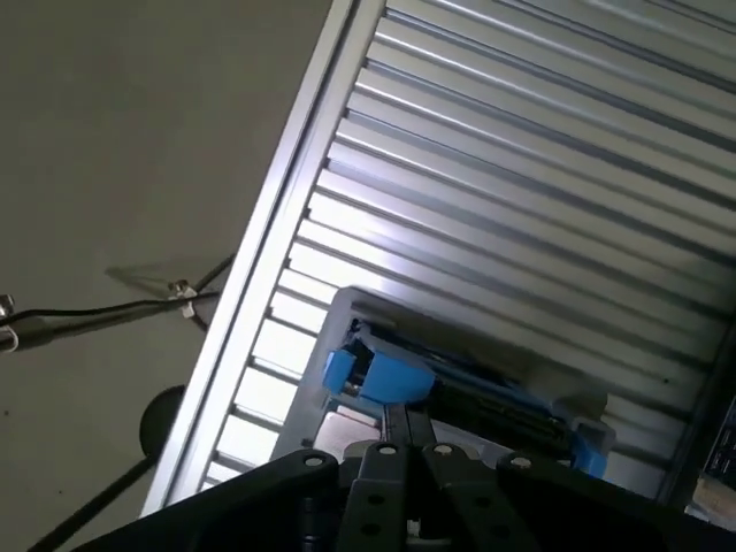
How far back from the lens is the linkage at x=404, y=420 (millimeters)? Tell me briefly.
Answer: The estimated depth of the linkage at x=404, y=420 from the camera is 151 mm.
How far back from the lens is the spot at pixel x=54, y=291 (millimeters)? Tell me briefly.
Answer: The estimated depth of the spot at pixel x=54, y=291 from the camera is 1175 mm.
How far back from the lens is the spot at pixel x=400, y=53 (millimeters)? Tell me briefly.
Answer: The estimated depth of the spot at pixel x=400, y=53 from the camera is 343 mm.
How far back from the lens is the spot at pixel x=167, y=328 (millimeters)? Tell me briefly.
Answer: The estimated depth of the spot at pixel x=167, y=328 from the camera is 1150 mm.
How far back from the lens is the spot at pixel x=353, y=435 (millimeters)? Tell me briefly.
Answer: The estimated depth of the spot at pixel x=353, y=435 from the camera is 325 mm.
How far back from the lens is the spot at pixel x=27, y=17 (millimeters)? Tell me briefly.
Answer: The estimated depth of the spot at pixel x=27, y=17 from the camera is 1248 mm.
